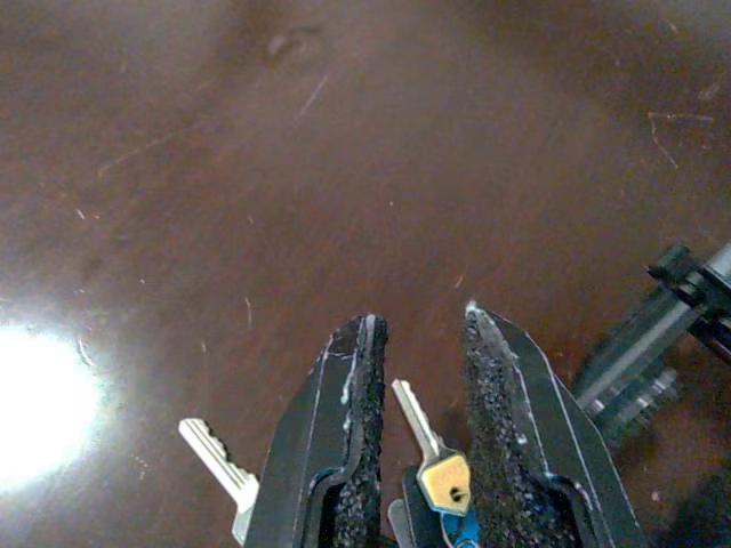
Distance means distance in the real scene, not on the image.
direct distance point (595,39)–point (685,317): 21.6 centimetres
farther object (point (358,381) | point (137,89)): point (137,89)
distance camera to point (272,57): 24.9 centimetres
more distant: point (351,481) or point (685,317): point (685,317)
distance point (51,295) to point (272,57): 15.8 centimetres
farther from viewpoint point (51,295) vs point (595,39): point (595,39)
